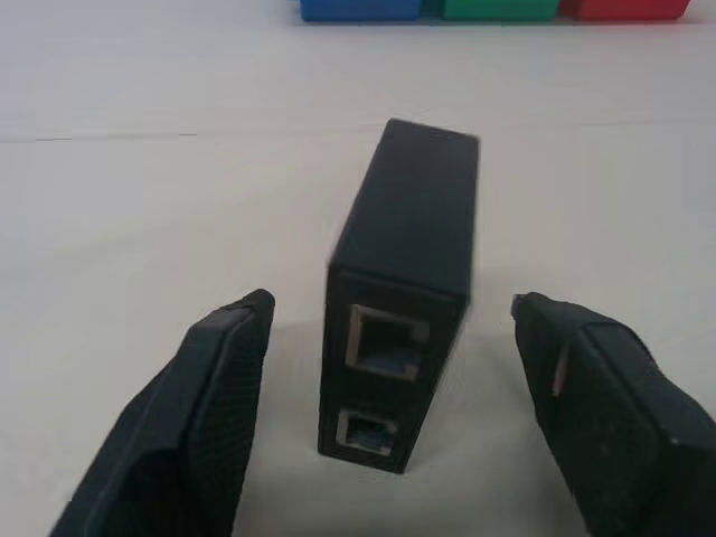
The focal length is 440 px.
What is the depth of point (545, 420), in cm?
8.2
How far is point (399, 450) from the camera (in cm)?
8.6
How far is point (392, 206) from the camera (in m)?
0.076
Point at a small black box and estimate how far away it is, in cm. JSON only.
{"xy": [405, 291], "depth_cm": 6.4}
